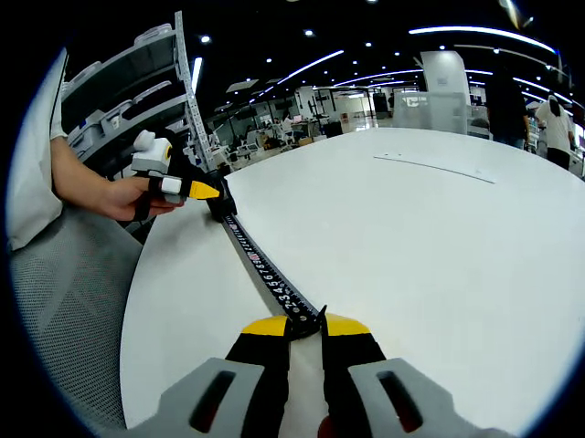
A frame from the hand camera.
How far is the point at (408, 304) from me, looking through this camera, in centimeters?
12.3 cm

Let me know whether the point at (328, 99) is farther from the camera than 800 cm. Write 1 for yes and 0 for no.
0

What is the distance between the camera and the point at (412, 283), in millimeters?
138 mm

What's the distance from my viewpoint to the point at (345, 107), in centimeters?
497.1 cm

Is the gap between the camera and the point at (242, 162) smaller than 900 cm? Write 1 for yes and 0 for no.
1

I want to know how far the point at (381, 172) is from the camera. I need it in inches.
14.2 in

